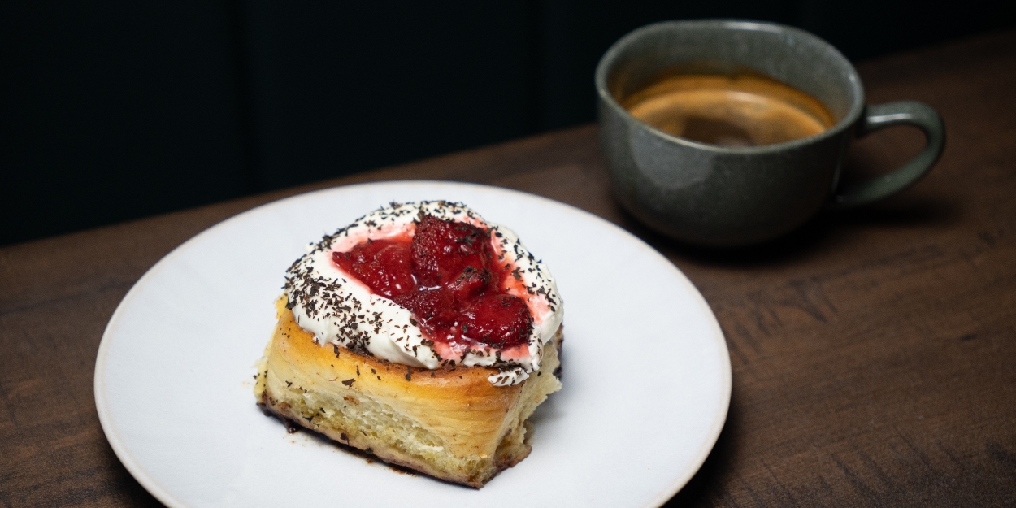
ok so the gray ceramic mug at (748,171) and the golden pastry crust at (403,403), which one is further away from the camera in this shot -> gray ceramic mug
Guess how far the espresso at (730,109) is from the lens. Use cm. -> 51
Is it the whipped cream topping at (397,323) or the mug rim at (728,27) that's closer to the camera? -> whipped cream topping
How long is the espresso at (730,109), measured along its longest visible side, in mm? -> 80
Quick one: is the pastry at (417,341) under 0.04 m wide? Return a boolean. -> False
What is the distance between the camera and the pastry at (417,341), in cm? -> 38
